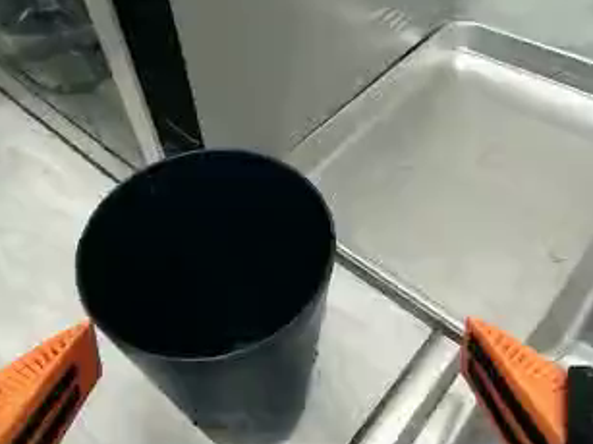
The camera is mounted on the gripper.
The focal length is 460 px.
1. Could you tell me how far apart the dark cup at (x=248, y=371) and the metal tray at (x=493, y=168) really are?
roughly 0.323 meters
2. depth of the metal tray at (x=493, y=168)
roughly 0.398 meters
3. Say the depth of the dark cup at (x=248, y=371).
roughly 0.148 meters
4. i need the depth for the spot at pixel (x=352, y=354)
roughly 0.301 meters
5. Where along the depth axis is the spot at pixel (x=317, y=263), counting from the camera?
roughly 0.176 meters
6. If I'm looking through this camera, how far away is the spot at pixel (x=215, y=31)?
roughly 0.242 meters
